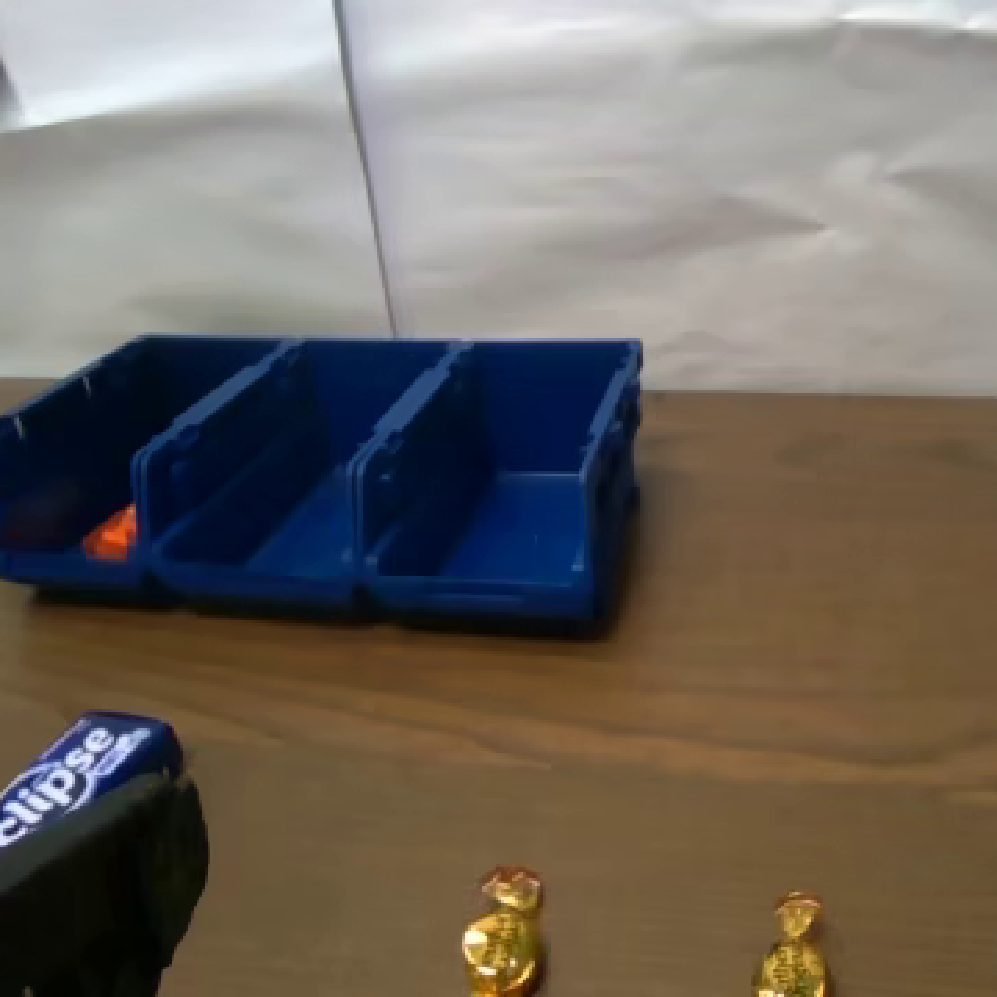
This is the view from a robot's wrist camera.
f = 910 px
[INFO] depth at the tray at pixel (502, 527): 469 mm
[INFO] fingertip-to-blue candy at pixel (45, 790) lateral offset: 198 mm to the left
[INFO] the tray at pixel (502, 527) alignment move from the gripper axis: 75 mm to the left, 158 mm down
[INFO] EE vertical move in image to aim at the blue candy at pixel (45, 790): Down
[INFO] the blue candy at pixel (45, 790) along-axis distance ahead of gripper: 141 mm
